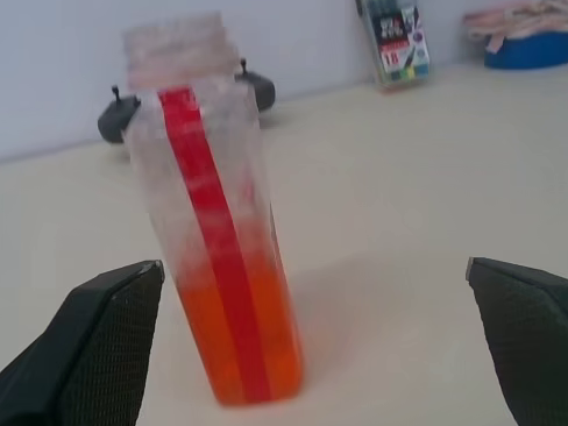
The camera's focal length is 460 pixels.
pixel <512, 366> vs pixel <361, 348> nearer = Pixel <512, 366>.
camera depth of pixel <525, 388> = 8.0 cm.
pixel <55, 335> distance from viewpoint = 6.7 cm.
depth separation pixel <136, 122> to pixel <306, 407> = 4.9 cm.
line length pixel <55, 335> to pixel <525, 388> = 7.9 cm.
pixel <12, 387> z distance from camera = 5.9 cm.
